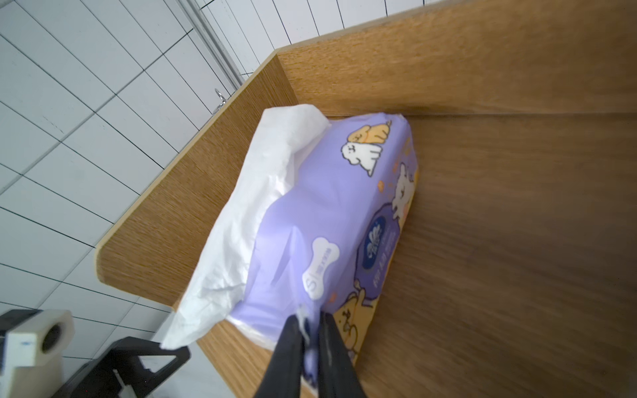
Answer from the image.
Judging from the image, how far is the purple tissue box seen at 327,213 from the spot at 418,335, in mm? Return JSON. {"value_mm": 80}
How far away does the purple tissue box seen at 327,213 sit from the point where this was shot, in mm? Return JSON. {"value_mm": 105}
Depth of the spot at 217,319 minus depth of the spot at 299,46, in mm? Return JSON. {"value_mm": -116}
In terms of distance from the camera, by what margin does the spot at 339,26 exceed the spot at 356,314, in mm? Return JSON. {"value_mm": 299}
